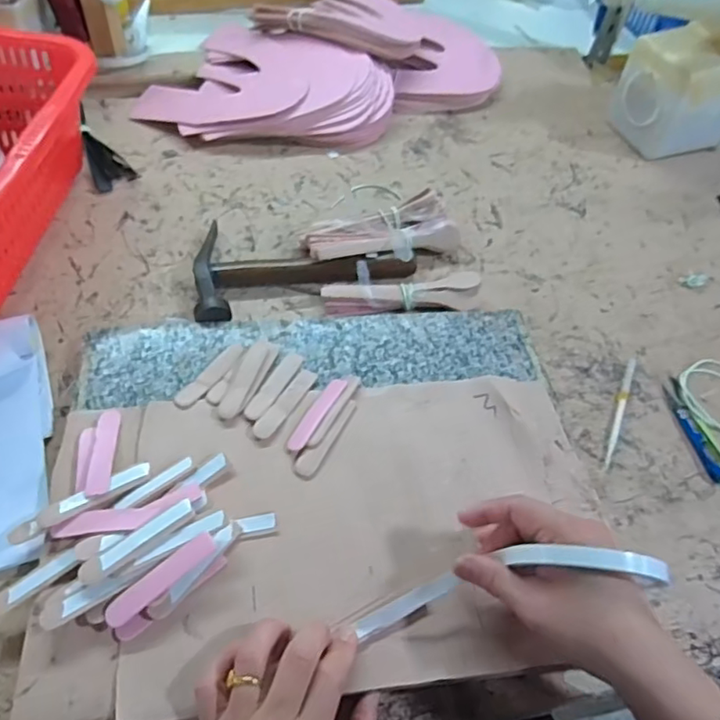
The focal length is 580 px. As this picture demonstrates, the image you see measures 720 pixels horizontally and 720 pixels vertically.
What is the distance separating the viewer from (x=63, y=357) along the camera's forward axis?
503mm

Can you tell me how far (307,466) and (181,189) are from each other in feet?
1.226

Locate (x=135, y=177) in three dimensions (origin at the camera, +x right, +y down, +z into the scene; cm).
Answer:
(-25.5, -20.8, 64.9)

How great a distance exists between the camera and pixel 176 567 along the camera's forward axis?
14.73 inches

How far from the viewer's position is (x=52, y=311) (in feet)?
1.734

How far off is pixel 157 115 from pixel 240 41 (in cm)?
15.9

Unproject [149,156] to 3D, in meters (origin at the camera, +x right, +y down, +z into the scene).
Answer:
(-0.247, -0.238, 0.670)

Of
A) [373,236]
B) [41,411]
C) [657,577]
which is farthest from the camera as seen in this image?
[373,236]

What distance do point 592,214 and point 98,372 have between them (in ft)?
1.819

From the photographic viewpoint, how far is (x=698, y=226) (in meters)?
0.679

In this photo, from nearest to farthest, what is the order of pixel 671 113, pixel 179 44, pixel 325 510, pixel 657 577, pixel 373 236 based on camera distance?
pixel 657 577
pixel 325 510
pixel 373 236
pixel 671 113
pixel 179 44

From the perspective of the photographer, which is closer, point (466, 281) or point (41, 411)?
point (41, 411)

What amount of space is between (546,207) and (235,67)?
1.403 ft

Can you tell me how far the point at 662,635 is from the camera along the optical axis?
1.071 feet

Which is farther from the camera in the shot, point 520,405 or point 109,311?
point 109,311

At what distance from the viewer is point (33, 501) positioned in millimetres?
426

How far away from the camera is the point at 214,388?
47.4 cm

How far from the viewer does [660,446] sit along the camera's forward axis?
50.7 cm

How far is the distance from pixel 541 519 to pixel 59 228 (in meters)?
0.534

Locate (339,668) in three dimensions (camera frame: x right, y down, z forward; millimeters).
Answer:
(-12, 177, 339)

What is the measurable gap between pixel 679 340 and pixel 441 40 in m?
0.506

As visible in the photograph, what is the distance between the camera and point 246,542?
0.403 metres

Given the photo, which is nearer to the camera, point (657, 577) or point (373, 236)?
point (657, 577)
